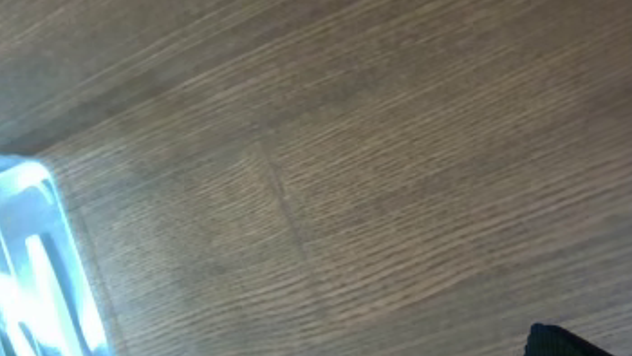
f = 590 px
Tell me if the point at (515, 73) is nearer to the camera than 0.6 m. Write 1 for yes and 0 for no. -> 1
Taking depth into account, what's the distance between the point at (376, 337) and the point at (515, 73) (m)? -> The estimated distance from the point at (515, 73) to the point at (376, 337) is 0.139 m.
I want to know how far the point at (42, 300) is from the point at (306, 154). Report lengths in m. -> The point at (42, 300) and the point at (306, 154) sit about 0.167 m from each other.
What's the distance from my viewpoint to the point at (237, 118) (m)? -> The camera sees the point at (237, 118) at a depth of 0.295 m.
